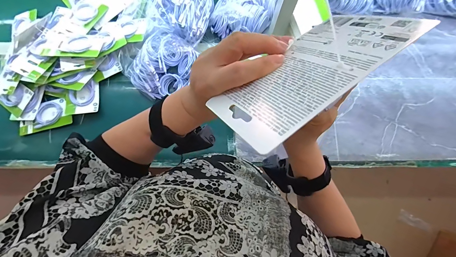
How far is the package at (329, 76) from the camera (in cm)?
18.9
